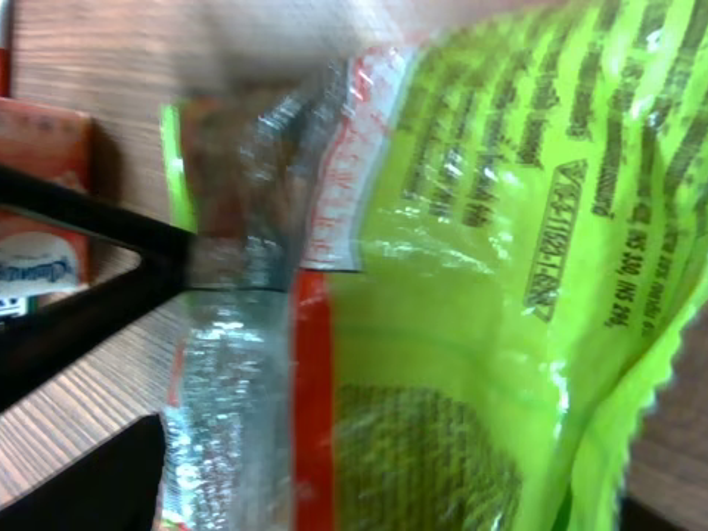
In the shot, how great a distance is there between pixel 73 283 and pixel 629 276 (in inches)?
7.58

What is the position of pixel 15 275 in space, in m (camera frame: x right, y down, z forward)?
(-0.126, 0.004, 0.170)

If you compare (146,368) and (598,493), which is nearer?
(598,493)

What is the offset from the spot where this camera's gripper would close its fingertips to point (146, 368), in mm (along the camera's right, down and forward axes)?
(-75, 5, 86)

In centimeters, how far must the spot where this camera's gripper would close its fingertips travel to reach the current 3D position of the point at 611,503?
5.0

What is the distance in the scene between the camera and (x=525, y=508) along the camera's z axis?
81 millimetres

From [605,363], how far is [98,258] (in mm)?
186

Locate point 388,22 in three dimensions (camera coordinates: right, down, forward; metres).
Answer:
(0.008, -0.060, 0.119)

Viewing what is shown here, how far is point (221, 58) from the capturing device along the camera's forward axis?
0.148 meters

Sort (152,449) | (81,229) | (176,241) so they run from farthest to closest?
(176,241) → (81,229) → (152,449)

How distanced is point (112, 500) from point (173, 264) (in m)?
0.082

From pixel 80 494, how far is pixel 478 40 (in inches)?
4.35

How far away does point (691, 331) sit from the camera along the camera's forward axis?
3.67 inches

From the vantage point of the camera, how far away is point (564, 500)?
2.74 inches

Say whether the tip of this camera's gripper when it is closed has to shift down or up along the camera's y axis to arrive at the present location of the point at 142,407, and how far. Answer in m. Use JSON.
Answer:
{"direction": "down", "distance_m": 0.022}

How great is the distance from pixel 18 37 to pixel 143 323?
5.99 inches

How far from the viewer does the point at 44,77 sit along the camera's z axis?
7.98 inches

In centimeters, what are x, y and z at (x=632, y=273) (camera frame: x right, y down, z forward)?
(4.5, 0.1, 7.9)

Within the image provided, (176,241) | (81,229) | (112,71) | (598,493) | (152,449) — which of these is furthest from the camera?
(112,71)

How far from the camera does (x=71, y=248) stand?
18.5cm

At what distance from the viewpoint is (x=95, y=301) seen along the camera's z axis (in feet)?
0.416

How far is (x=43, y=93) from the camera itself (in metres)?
0.204

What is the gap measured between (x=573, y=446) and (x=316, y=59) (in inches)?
4.33

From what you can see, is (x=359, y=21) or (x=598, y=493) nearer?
(x=598, y=493)

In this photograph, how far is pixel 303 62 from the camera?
13.3cm

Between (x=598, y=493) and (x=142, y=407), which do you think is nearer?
(x=598, y=493)

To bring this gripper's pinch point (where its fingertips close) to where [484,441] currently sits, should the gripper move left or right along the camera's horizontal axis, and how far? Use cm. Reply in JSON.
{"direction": "right", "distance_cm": 2.8}
